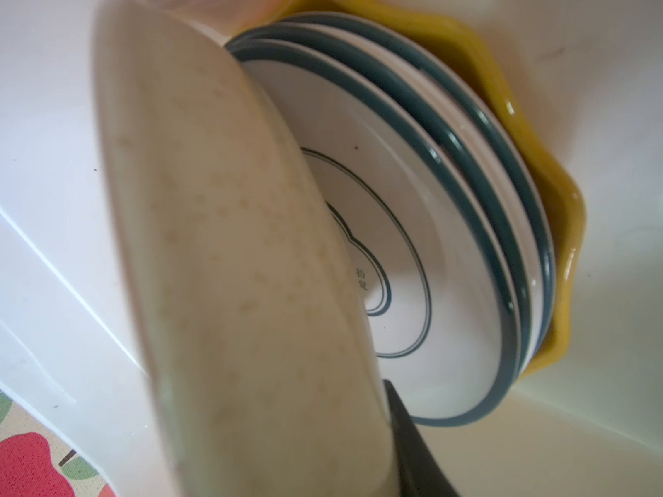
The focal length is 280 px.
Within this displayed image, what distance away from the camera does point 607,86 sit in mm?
72

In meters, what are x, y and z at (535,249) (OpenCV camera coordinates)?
(0.055, 0.000, 0.073)

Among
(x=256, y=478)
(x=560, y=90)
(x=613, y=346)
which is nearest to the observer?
(x=256, y=478)

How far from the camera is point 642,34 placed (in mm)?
64

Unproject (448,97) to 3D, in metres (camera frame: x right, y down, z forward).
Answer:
(0.030, -0.036, 0.068)

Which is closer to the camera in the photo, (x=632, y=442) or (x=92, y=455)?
(x=632, y=442)

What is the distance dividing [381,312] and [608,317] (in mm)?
85

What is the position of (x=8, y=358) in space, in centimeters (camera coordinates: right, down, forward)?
(-18.1, 5.7, 16.3)

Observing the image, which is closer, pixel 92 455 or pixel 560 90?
pixel 560 90

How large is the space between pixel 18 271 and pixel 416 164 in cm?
21.1

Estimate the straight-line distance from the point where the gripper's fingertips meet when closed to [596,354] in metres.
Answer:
0.111

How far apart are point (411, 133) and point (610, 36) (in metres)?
0.057

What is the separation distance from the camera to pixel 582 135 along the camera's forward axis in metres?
0.080

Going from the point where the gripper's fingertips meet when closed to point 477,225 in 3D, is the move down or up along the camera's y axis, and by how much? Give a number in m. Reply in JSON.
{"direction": "up", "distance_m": 0.052}

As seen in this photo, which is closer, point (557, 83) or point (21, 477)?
point (557, 83)

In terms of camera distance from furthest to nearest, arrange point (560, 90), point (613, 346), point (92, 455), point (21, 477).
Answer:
point (21, 477)
point (92, 455)
point (613, 346)
point (560, 90)

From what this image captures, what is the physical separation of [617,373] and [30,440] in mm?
777

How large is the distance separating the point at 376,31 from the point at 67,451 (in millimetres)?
733

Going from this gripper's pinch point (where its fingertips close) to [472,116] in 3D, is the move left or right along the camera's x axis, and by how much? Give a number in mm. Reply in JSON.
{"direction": "right", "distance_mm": 34}

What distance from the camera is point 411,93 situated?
0.066 meters

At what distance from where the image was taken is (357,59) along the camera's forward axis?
6.9 centimetres

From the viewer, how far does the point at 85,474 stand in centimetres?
48.9

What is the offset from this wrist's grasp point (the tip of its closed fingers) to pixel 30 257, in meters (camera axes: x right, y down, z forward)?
(-0.165, -0.043, 0.059)

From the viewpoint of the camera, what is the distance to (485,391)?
0.329 ft

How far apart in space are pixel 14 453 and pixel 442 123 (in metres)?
0.768

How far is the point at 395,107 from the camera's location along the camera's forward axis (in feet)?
0.221

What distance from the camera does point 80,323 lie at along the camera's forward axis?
0.176 meters
